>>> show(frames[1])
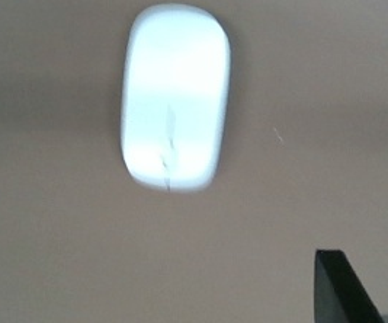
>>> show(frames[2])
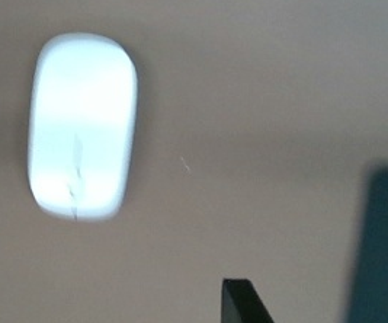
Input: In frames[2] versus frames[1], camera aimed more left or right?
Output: Right.
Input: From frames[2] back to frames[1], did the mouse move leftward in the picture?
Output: No.
